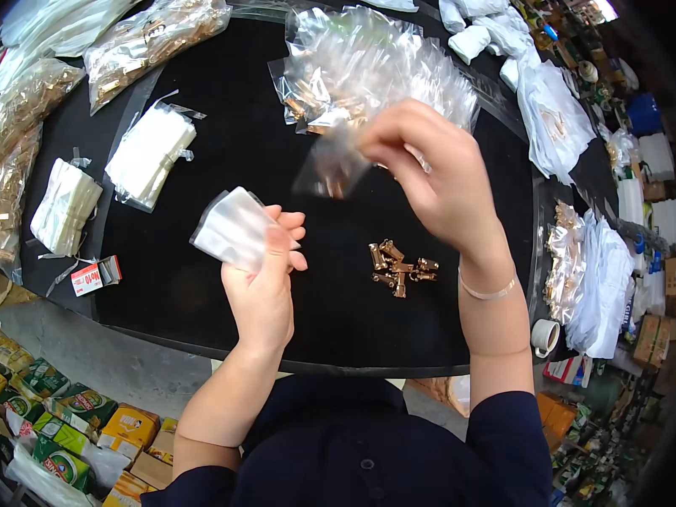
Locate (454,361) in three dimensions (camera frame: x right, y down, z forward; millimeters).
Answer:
(183, 165, 347)

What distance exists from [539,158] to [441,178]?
43.6cm

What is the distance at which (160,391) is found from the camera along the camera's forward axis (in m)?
0.844

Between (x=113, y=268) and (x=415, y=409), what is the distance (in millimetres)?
1505

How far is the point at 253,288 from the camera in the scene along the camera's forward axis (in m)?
0.202

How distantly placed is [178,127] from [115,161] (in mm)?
78

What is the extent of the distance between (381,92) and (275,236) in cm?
22.4

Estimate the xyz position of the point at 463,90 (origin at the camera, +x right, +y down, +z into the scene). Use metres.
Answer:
(0.197, -0.250, 0.305)

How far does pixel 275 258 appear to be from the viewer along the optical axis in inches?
8.06

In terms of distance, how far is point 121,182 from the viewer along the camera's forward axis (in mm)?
191

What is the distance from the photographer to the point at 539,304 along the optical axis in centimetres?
42.8

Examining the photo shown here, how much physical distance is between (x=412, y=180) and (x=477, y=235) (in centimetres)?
6.0

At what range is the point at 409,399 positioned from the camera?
1.184 metres

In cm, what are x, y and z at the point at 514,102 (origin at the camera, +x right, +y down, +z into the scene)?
(40.9, -34.3, 41.0)

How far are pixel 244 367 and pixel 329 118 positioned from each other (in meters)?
0.276

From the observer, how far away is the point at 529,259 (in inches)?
16.10

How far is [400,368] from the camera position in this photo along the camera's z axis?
322 millimetres

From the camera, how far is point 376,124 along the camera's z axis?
15.4 cm
